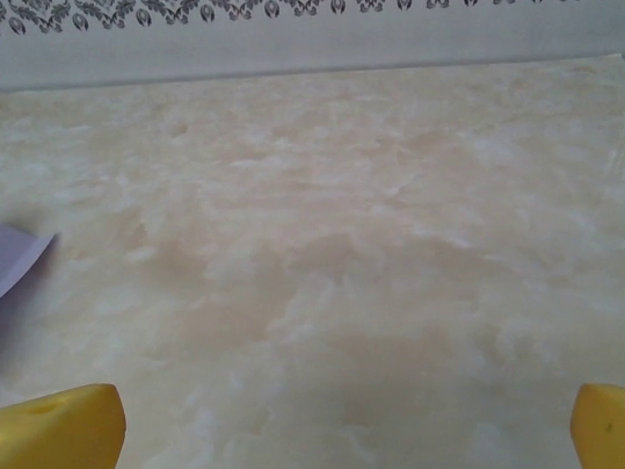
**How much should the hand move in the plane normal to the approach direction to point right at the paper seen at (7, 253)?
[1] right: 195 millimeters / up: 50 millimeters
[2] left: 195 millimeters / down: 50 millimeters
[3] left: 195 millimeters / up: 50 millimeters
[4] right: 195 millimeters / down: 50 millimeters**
2

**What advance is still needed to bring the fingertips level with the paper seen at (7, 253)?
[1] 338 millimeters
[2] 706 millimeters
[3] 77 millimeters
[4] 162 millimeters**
4

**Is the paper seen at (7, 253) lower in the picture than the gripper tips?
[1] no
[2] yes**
1

